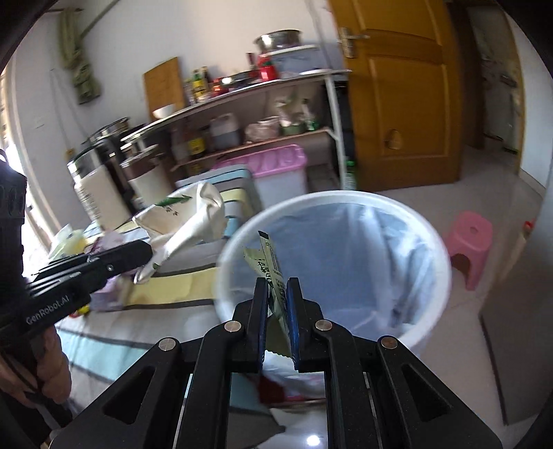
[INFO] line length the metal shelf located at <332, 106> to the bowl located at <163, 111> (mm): 845
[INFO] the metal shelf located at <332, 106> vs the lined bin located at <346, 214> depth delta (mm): 524
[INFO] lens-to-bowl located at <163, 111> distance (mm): 866
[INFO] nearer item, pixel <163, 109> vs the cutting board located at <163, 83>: pixel <163, 109>
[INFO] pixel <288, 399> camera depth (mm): 300
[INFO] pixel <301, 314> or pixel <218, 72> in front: pixel <301, 314>
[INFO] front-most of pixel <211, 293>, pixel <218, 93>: pixel <211, 293>
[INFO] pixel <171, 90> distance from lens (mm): 1061
